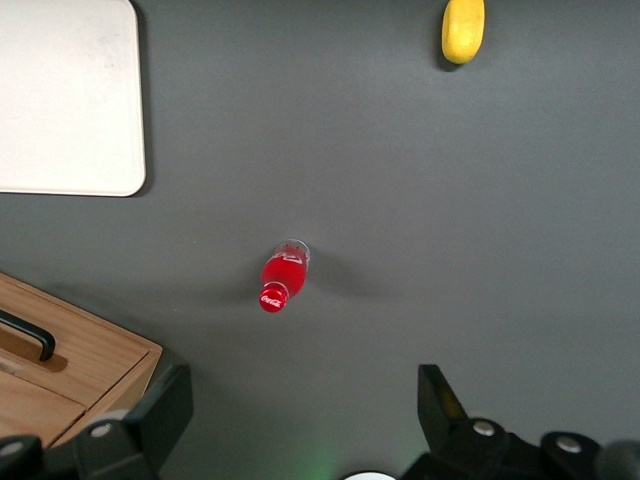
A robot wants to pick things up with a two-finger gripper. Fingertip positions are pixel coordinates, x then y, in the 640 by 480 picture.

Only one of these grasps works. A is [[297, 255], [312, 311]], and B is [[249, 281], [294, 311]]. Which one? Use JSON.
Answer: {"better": "B", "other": "misses"}

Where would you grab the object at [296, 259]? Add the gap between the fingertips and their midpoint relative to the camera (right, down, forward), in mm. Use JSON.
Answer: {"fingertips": [[247, 300], [306, 290]], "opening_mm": 68, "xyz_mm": [-54, 62, 434]}

